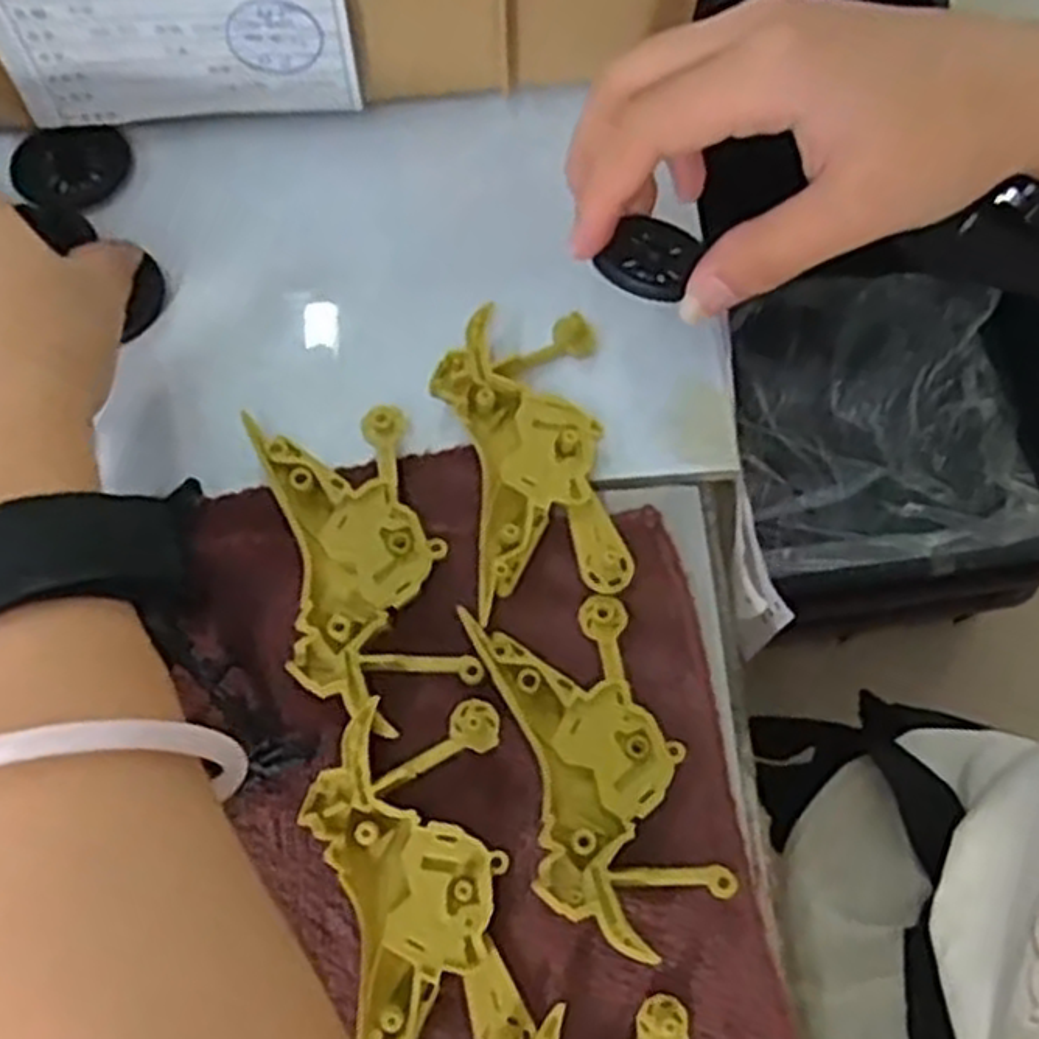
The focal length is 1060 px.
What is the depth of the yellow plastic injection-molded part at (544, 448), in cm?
33.8
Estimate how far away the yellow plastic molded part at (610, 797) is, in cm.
30.5
